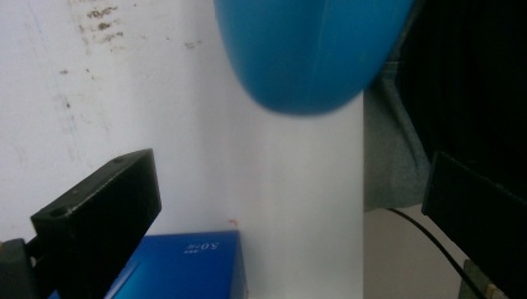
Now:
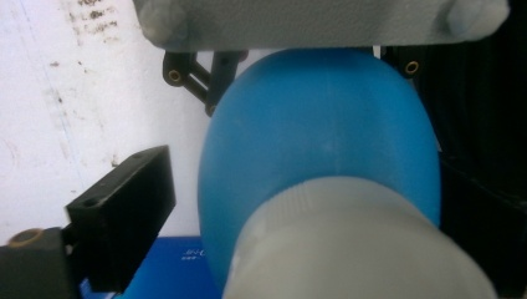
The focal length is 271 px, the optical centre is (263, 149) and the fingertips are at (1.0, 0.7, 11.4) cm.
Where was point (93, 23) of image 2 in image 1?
[101, 33]
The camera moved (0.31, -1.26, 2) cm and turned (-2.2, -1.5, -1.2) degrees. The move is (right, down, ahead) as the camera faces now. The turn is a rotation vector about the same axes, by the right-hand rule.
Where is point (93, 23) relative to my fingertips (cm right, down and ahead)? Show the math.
In image 1: (101, 33)
Lens distortion: small
With the camera's turn undone = (101, 33) rotated by (2.2, 1.5, 1.2) degrees = (110, 19)
Shift in x = 110 − 93 = 17 px
Pixels from centre = 110 − 263 = -153 px
Depth = (focal length × move right − pixels from centre × move ahead) / shift = (271 × 0.31 − (-153) × 2) / 17 = (84.01 − (-306)) / 17 = 390.01 / 17 = 22.9 cm
Right of the camera ≈ -14.5 cm
Down from the camera ≈ -10.8 cm
Offset = (right, down, depth) − fingertips = (-14.5, -10.8, 22.9) − (1.0, 0.7, 11.4) = (-15.5, -11.5, 11.5) cm
Between the fingers? no
